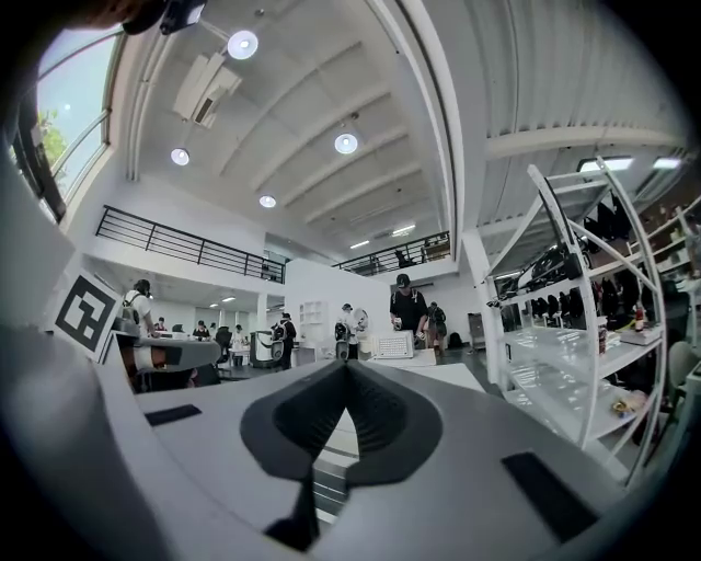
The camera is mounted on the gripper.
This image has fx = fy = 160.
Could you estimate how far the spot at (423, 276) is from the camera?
About 461.6 cm.
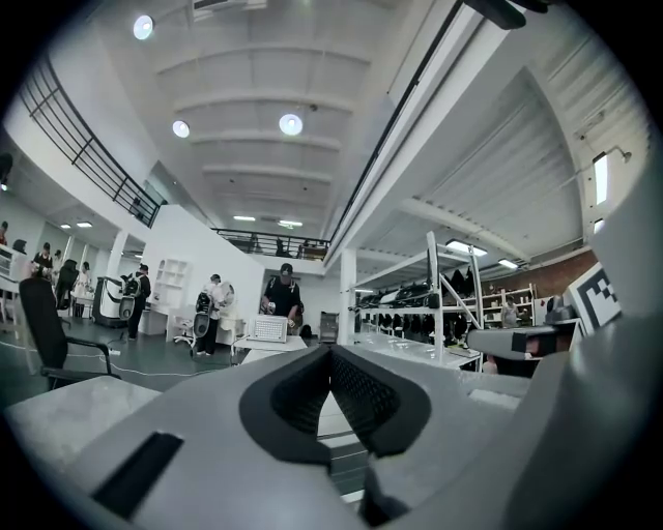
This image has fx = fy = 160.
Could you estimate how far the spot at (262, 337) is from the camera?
About 141.8 cm.
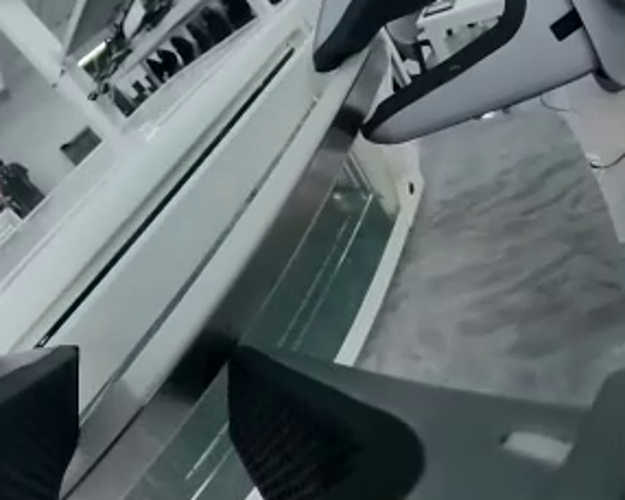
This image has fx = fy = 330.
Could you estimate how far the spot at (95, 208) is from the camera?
About 12.4 cm.
